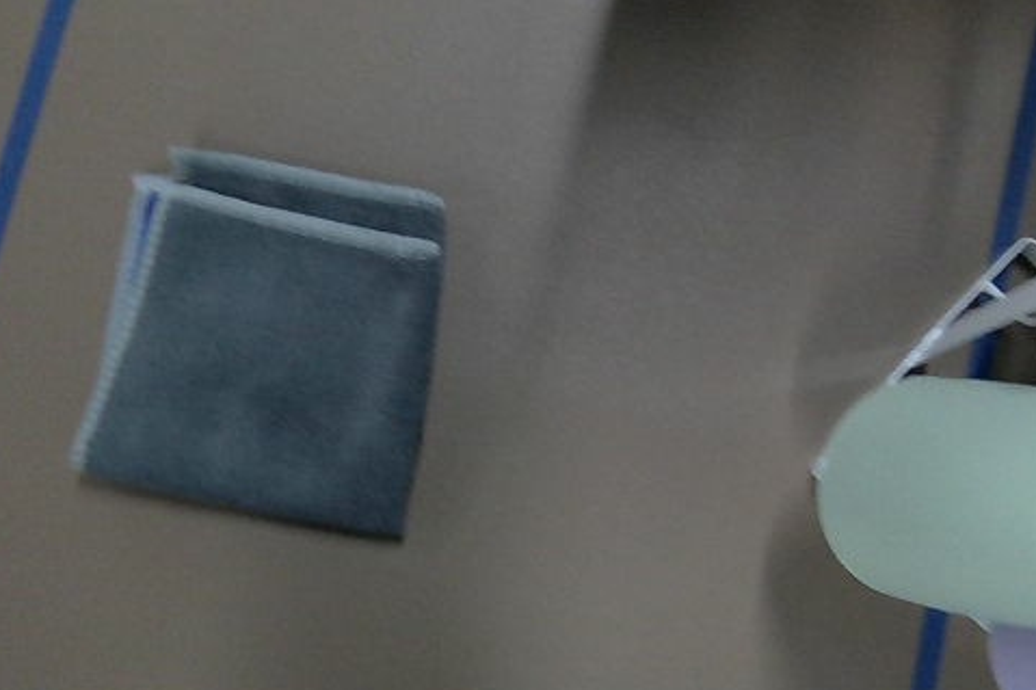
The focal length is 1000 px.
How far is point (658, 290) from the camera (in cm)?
40.1
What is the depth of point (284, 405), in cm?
38.2
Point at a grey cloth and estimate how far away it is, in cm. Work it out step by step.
Location: (269, 340)
Endpoints: (234, 511), (303, 169)
Size in pixels = sqrt((303 - 234)**2 + (511 - 169)**2) = 349 px
Actual size ~ 13.8 cm
Distance from the camera = focal length * actual size / size in pixels = 1000 * 13.8 / 349 = 39.5 cm
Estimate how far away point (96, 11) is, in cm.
40.2
